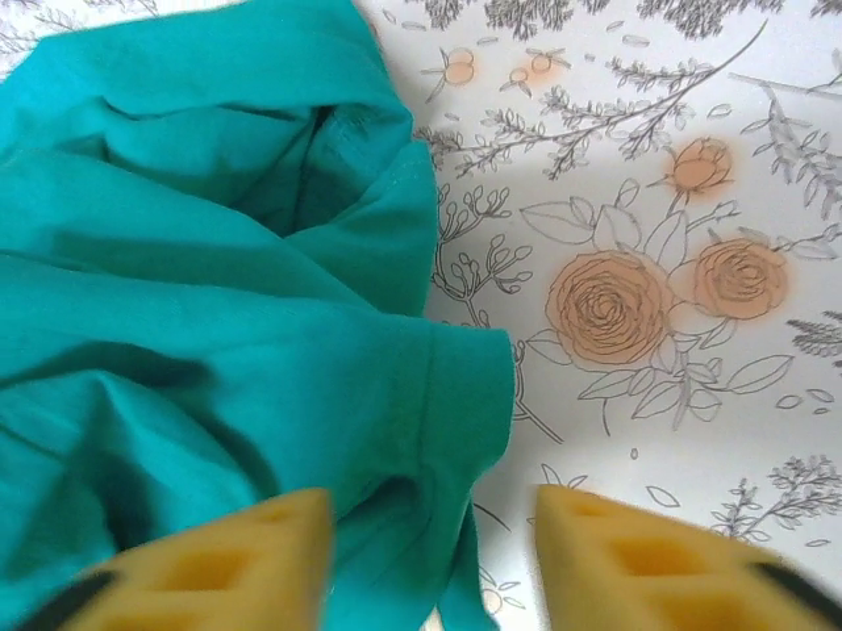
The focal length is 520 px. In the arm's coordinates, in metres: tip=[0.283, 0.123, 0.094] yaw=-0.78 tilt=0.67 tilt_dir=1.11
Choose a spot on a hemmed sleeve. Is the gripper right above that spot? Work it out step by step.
Hemmed sleeve: at (454, 395)
Spot straight below the gripper: (458, 489)
Gap right in the picture ≈ 0.001 m
Gap up in the picture ≈ 0.022 m
Picture right, in the arm's axes = (cos(yaw), sin(yaw)) = (cos(-0.78), sin(-0.78)) = (0.711, -0.703)
Picture up, in the arm's axes = (-sin(yaw), cos(yaw)) = (0.703, 0.711)
Move = gap right * picture right + gap up * picture up = 0.001 * (0.711, -0.703) + 0.022 * (0.703, 0.711) = (0.016, 0.015) m
Goal = tip + move = (0.283, 0.123) + (0.016, 0.015) = (0.299, 0.138) m
Distance to move = sqrt(0.016^2 + 0.015^2) = 0.022 m
Lined up (within 0.02 m)? 0.022 >= 0.02, so no
